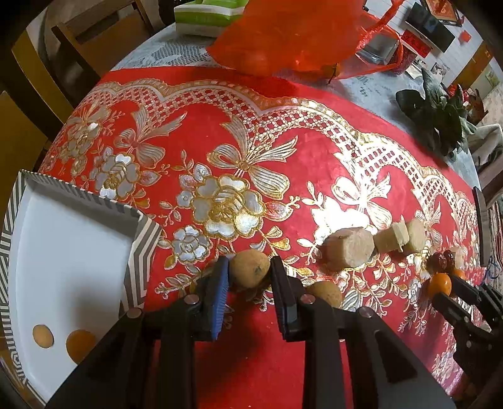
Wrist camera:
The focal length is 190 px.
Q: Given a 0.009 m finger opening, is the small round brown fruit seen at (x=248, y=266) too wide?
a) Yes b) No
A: a) Yes
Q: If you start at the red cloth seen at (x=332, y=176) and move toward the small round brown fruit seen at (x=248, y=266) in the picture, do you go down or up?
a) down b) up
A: a) down
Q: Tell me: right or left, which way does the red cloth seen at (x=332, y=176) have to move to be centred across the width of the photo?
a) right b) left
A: b) left
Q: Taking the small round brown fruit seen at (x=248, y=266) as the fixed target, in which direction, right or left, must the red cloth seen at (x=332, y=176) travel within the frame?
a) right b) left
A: b) left
